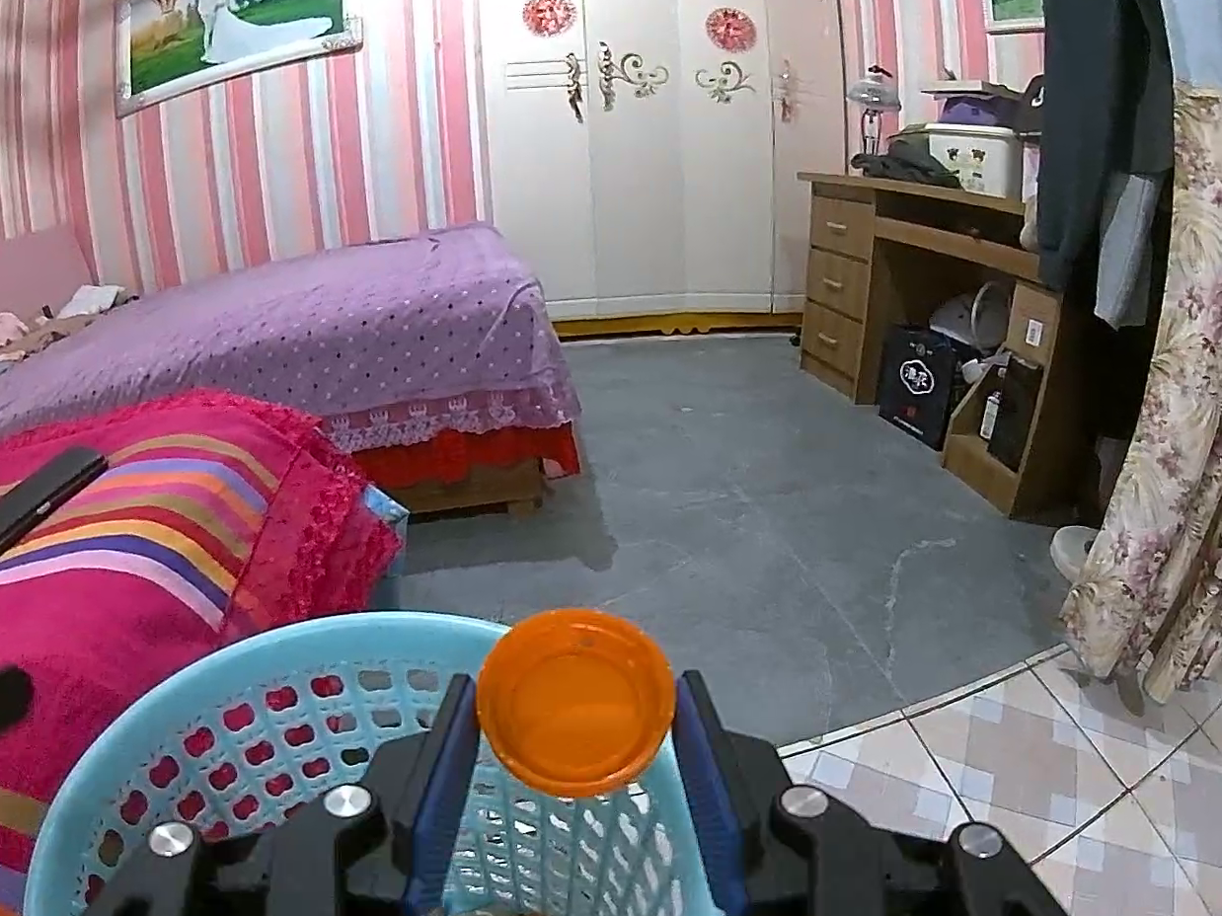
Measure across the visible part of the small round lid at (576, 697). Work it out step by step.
Actual span ≈ 4.0 cm
Endpoints: (576, 609), (576, 797)
Span in the image = 797 - 609 = 188 px
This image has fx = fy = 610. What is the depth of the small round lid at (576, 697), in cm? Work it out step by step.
Depth = focal length * actual span / span in the image = 610 * 4.0 / 188 = 13.0 cm
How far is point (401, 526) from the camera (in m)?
0.586
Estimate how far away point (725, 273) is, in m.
2.394
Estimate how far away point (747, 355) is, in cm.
222.6
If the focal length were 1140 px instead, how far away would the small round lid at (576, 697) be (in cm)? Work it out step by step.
Depth = focal length * actual span / span in the image = 1140 * 4.0 / 188 = 24.3 cm
